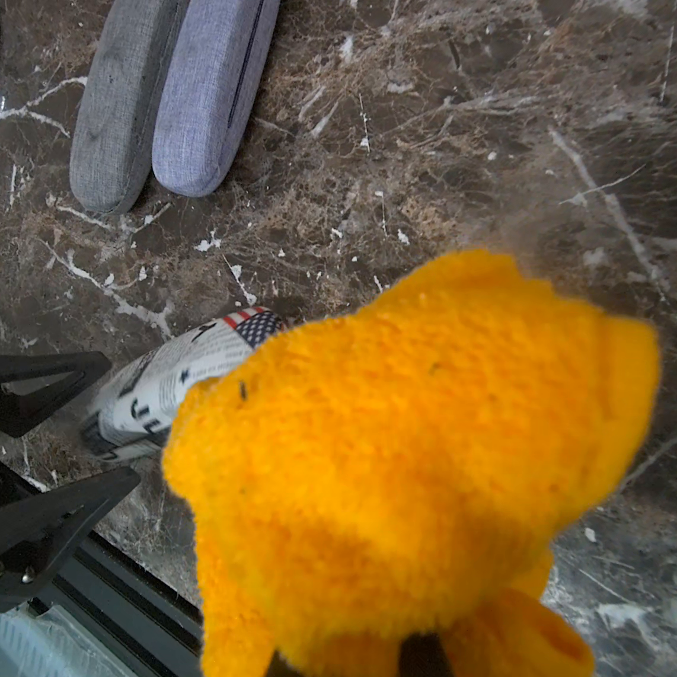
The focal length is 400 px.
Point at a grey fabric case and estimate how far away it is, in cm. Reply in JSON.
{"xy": [227, 28], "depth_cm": 23.2}
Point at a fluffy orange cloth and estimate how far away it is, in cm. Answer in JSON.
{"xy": [382, 468], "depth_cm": 6.4}
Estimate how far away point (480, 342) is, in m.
0.07
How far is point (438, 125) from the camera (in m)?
0.21
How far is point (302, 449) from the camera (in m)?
0.07
